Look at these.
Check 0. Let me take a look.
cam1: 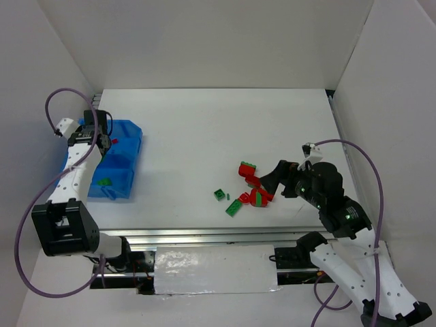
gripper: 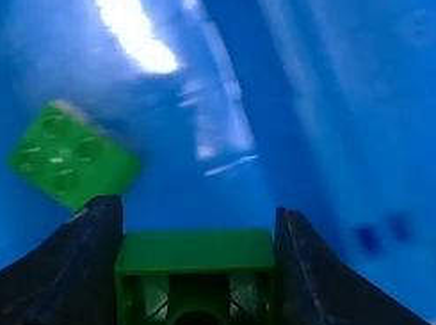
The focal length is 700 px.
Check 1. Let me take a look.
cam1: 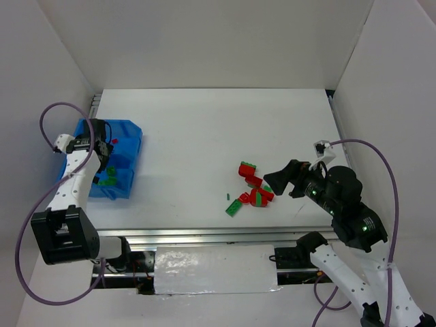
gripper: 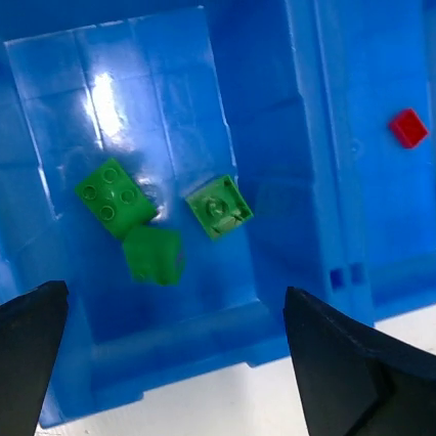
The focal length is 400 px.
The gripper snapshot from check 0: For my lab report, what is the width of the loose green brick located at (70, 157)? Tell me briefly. Approximately 0.044 metres.
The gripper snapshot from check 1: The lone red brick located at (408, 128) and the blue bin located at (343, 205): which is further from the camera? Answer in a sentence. The lone red brick is farther.
